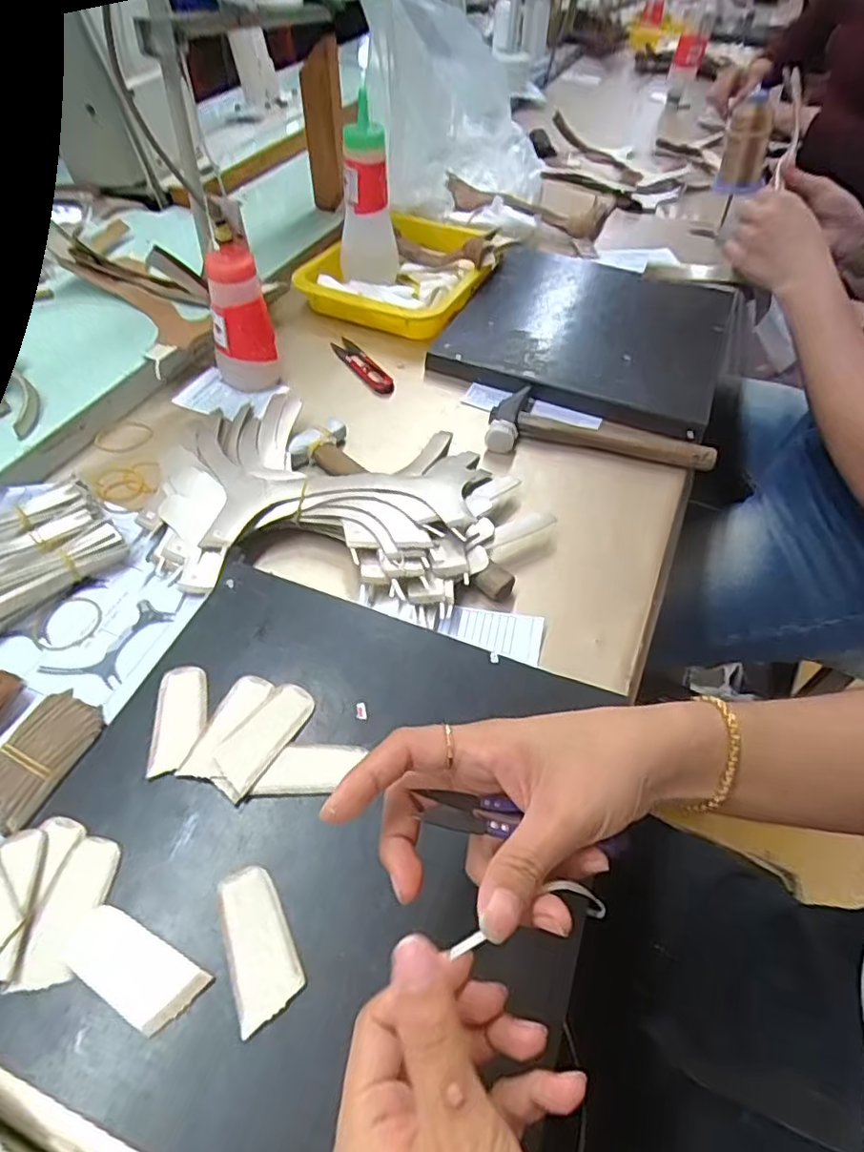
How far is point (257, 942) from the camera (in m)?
0.316
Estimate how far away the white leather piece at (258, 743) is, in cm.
38.7
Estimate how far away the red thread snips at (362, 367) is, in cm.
69.5
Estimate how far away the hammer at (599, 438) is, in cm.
63.1
